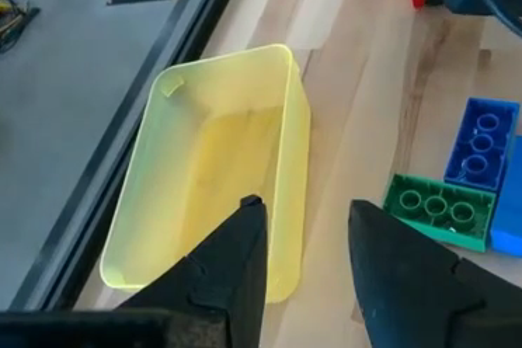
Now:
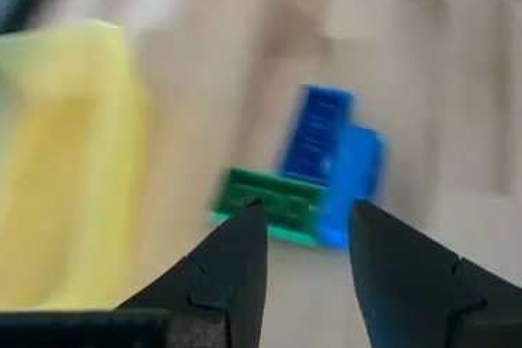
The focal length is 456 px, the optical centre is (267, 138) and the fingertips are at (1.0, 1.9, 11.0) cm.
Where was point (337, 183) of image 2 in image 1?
[506, 191]
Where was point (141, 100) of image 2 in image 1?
[310, 113]
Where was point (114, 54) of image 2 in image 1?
[288, 71]
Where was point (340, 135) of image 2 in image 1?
[506, 144]
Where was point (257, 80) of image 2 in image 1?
[415, 94]
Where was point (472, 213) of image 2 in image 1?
out of view
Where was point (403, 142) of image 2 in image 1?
out of view
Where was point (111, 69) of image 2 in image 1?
[286, 85]
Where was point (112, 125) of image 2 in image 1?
[294, 134]
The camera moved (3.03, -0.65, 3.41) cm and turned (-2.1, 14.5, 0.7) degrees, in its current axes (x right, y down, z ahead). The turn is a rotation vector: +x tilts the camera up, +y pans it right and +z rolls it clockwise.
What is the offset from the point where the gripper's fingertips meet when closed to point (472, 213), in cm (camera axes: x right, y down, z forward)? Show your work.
In image 1: out of view, so can't triangulate
Estimated depth ≈ 25.8 cm
Right of the camera = (x - centre x) * depth / focal length = (472 - 267) * 25.8 / 456 = 11.6 cm
Down from the camera = (y - centre y) * depth / focal length = (213 - 138) * 25.8 / 456 = 4.2 cm
Offset = (right, down, depth) - fingertips = (11.6, 4.2, 25.8) - (1.0, 1.9, 11.0) = (10.6, 2.3, 14.8) cm
Is that point where the fingertips would close? no
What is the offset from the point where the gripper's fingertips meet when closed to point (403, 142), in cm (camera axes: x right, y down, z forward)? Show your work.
In image 1: out of view, so can't triangulate
Estimated depth ≈ 28.8 cm
Right of the camera = (x - centre x) * depth / focal length = (403 - 267) * 28.8 / 456 = 8.6 cm
Down from the camera = (y - centre y) * depth / focal length = (142 - 138) * 28.8 / 456 = 0.3 cm
Offset = (right, down, depth) - fingertips = (8.6, 0.3, 28.8) - (1.0, 1.9, 11.0) = (7.6, -1.6, 17.8) cm
Is that point where the fingertips would close? no
